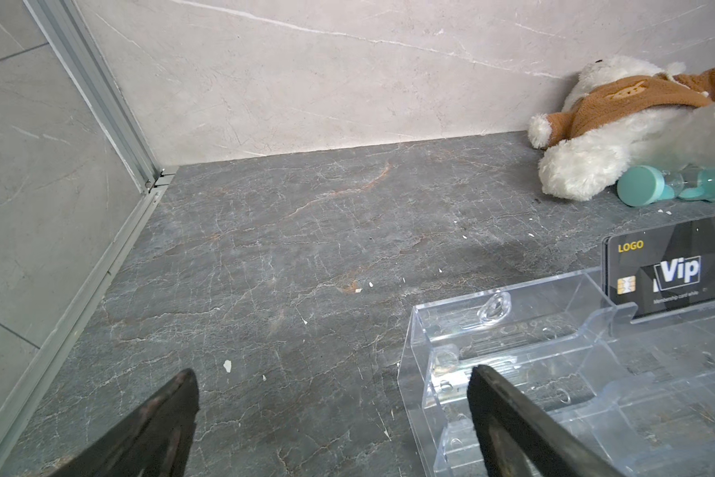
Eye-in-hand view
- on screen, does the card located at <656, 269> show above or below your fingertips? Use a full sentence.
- In the image, the card located at <656, 269> is above the fingertips.
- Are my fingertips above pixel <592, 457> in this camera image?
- Yes.
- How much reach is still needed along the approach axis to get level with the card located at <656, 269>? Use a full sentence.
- To be level with the card located at <656, 269>, the gripper must still advance 6.4 cm.
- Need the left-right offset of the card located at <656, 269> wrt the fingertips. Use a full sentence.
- The lateral shift required before the jaws line up with the card located at <656, 269> is 18.0 cm to the right.
